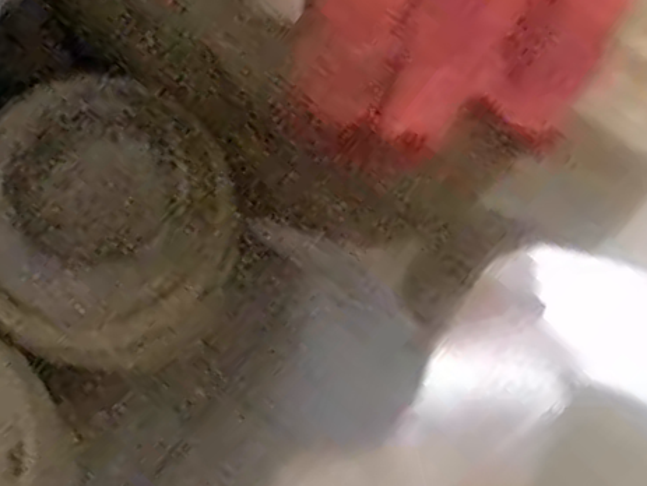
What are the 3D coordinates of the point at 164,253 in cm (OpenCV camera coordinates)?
(-17.4, 1.1, 102.7)

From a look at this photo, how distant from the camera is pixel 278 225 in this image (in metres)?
1.051

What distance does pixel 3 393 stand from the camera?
100.6 centimetres

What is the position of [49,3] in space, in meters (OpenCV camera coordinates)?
(-0.272, -0.238, 0.915)

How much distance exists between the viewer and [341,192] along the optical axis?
1.039 meters

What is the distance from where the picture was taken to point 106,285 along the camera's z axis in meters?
1.015

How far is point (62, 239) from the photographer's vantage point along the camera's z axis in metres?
0.994

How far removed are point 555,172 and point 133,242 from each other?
1.609ft

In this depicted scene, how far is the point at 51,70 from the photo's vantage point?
959 millimetres

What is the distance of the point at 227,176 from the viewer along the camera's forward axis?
3.333 ft

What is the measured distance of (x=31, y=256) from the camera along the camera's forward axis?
0.989 m

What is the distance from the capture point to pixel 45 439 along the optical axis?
39.65 inches

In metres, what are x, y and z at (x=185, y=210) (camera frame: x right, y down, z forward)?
(-0.151, -0.036, 1.020)
